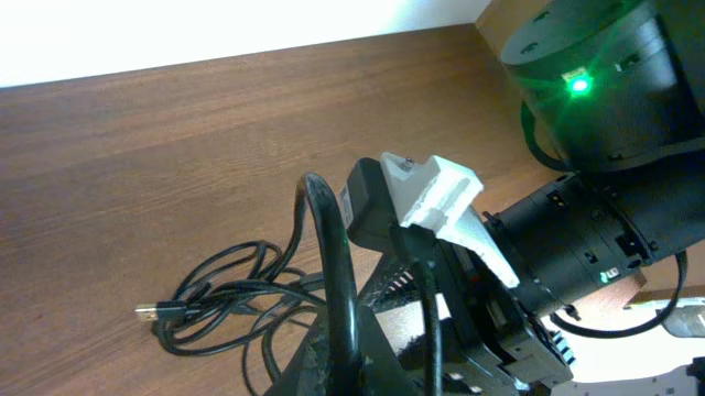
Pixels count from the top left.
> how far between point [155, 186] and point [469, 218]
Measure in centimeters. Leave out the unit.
52.7
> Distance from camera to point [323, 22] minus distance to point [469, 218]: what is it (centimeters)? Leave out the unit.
57.3
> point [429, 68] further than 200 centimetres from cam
No.
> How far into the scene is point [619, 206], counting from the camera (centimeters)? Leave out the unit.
15.4
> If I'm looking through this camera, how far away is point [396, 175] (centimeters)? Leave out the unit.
15.2
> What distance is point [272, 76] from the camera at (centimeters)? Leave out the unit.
70.1
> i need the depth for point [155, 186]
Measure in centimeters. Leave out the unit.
54.6
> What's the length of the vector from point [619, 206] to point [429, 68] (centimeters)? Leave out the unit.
79.3
